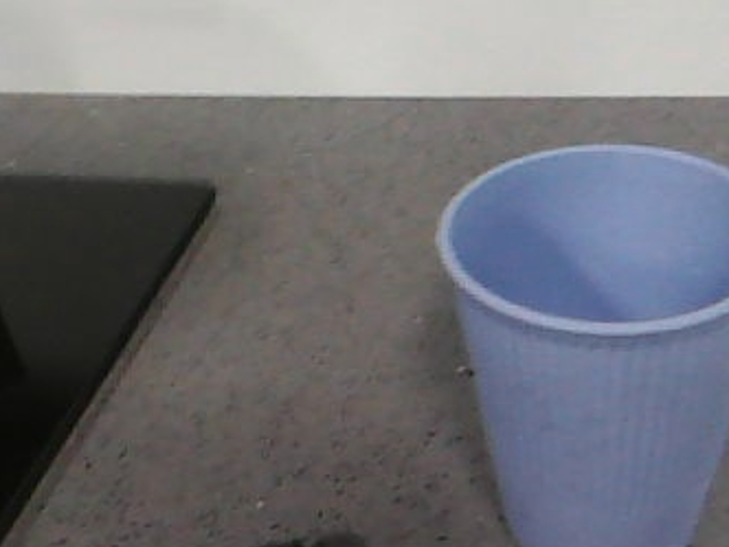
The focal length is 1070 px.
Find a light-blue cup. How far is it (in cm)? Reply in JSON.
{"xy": [613, 354], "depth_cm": 24.2}
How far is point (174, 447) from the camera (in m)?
0.383
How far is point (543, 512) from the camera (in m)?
0.297
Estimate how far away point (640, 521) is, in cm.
28.9
